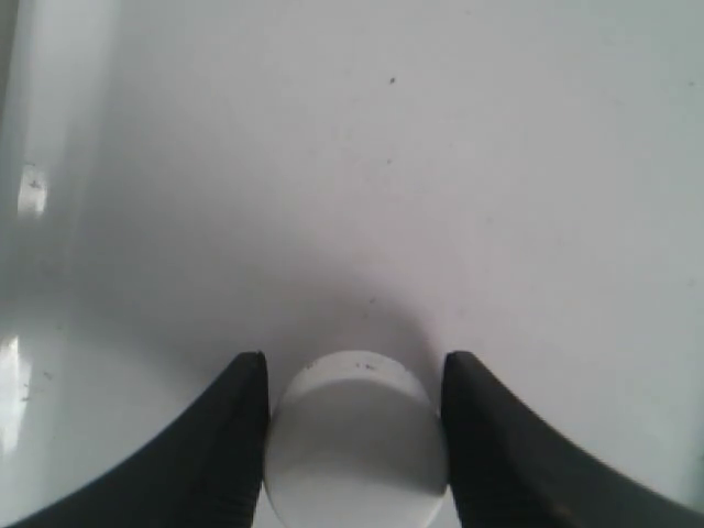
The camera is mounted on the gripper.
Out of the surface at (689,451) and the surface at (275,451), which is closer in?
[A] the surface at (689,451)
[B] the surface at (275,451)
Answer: [B] the surface at (275,451)
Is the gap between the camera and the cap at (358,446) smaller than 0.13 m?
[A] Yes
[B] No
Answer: [A] Yes
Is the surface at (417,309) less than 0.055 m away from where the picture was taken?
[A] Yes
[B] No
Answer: [B] No
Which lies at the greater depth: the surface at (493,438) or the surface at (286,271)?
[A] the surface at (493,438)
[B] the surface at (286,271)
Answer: [B] the surface at (286,271)
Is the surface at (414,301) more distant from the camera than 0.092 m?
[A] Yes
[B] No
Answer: [A] Yes
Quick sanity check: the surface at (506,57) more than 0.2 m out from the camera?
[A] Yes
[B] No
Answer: [B] No
